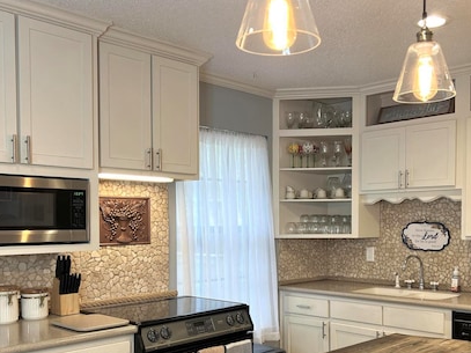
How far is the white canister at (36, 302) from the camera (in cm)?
282.0
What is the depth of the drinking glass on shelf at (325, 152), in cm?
444.9
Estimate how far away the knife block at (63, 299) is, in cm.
298.2
